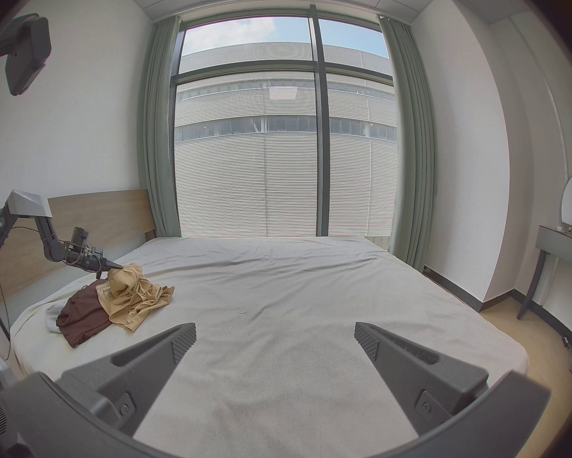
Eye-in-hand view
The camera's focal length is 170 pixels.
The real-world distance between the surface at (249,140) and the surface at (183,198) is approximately 0.83 metres.
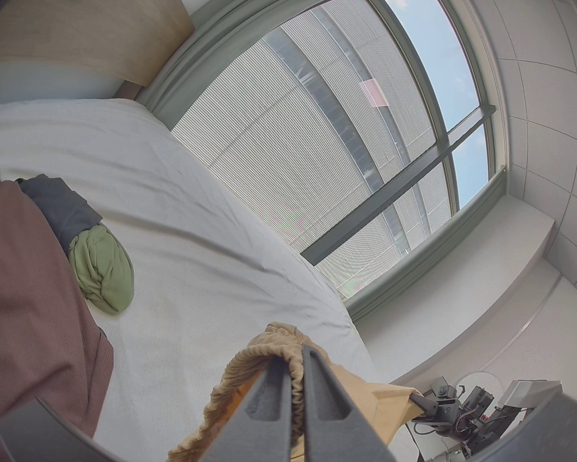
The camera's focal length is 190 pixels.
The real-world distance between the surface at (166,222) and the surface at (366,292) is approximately 1.79 metres.
